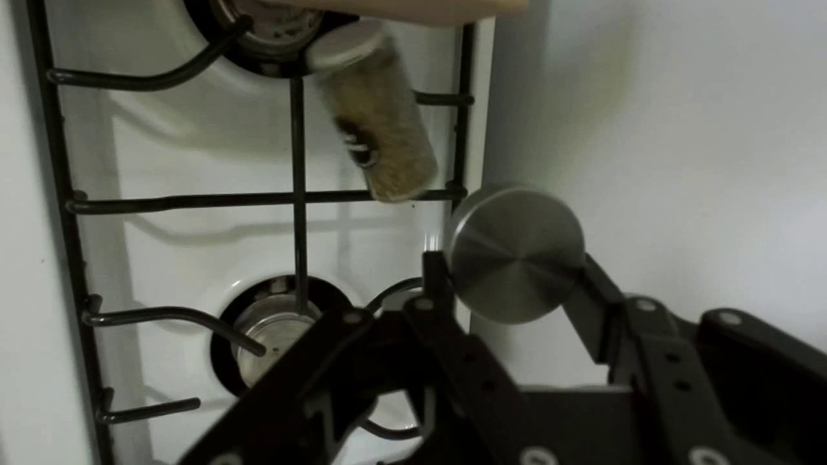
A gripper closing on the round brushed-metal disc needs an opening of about 44 mm.
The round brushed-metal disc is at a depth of 151 mm.
